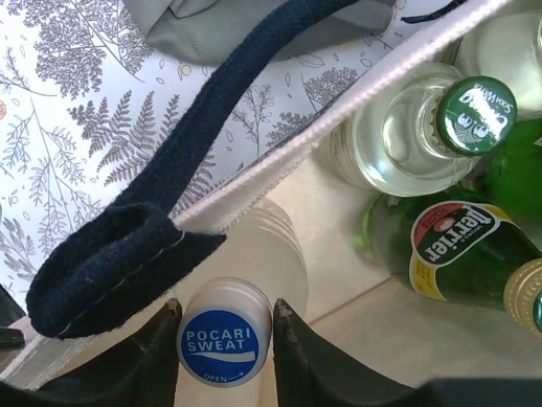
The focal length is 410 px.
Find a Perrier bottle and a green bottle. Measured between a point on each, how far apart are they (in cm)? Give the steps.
Perrier bottle: pixel (450, 245), depth ≈ 18.9 cm
Green bottle: pixel (521, 178), depth ≈ 22.2 cm
Offset in the image plane ≈ 6.8 cm
Depth offset = 22.2 - 18.9 = 3.3 cm
Distance = √(offset in the image plane² + depth offset²) = √(6.8² + 3.3²) = 7.6 cm
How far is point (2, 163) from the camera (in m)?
0.338
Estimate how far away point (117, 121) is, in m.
0.321
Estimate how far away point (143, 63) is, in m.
0.310
